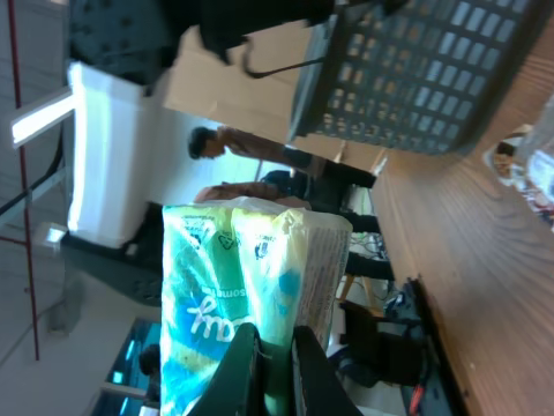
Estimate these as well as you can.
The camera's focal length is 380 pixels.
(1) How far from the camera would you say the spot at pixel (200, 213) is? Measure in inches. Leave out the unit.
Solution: 4.2
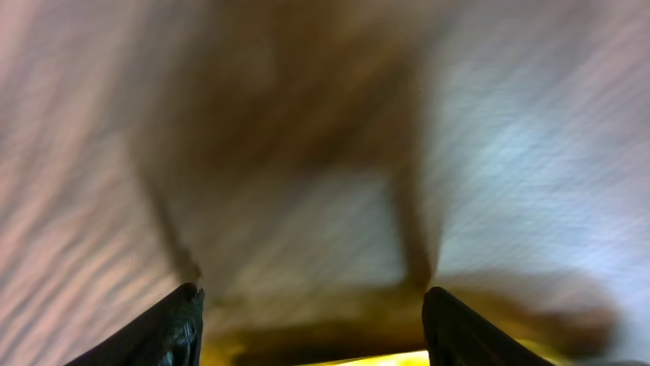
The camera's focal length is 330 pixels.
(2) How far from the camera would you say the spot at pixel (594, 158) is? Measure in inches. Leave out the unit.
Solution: 2.9
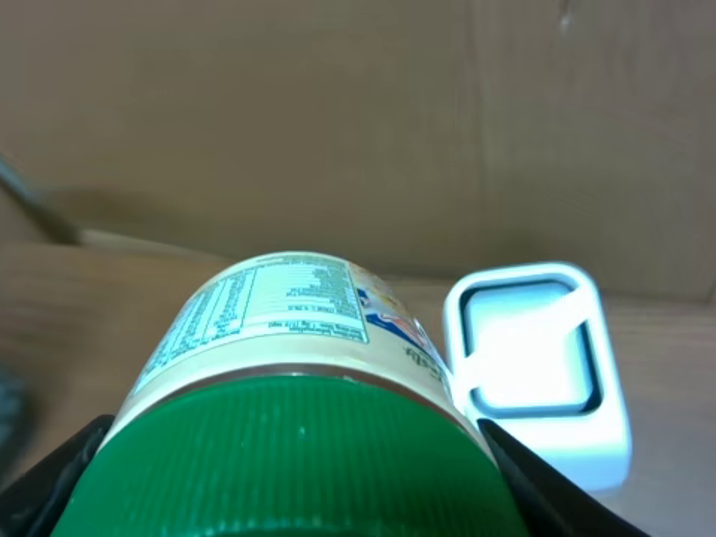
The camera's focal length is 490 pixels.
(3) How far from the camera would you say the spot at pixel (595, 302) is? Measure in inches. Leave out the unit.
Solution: 11.7
